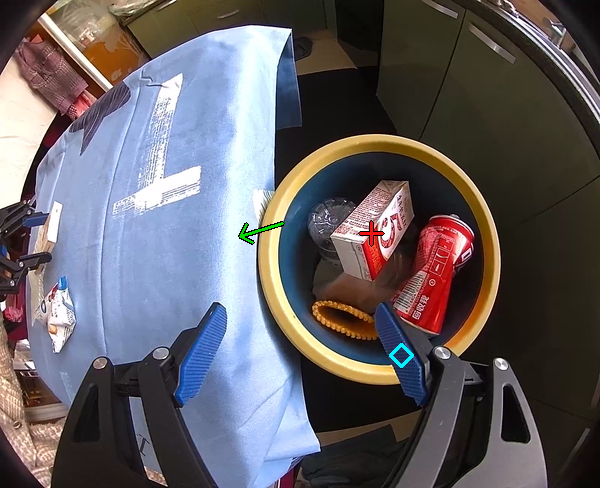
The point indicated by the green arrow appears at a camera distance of 0.169 m.
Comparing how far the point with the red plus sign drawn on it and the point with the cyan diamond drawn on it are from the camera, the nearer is the point with the cyan diamond drawn on it.
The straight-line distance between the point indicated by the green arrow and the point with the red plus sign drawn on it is 0.109 m.
